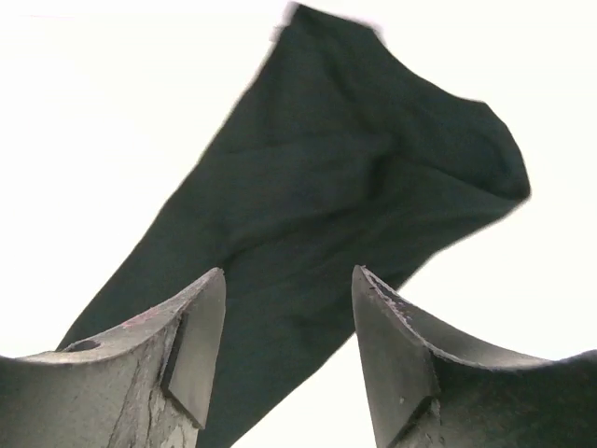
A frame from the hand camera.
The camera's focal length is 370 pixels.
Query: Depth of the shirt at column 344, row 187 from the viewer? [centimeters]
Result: 35.8 centimeters
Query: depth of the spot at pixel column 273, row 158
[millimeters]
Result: 386 millimeters
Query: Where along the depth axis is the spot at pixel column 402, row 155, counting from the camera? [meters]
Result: 0.344 meters
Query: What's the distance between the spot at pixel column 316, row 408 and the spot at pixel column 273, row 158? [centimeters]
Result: 25.1 centimeters
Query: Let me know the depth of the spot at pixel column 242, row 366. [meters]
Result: 0.369 meters
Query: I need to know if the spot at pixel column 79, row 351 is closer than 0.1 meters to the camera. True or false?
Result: true
